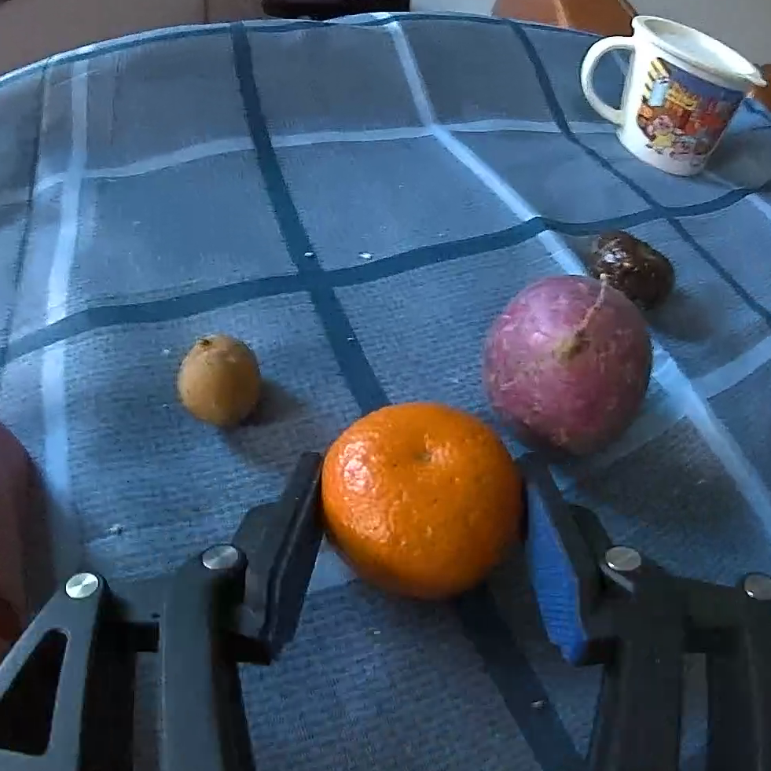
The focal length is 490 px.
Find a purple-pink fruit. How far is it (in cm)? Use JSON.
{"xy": [567, 360], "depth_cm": 11.1}
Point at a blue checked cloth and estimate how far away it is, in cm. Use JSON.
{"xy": [343, 193], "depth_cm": 21.9}
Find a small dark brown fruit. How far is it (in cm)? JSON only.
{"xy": [628, 264], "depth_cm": 17.9}
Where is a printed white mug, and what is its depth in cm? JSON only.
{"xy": [688, 83], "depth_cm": 24.0}
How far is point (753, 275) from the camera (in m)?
0.228
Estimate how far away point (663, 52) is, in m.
0.237
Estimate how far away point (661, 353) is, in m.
0.168
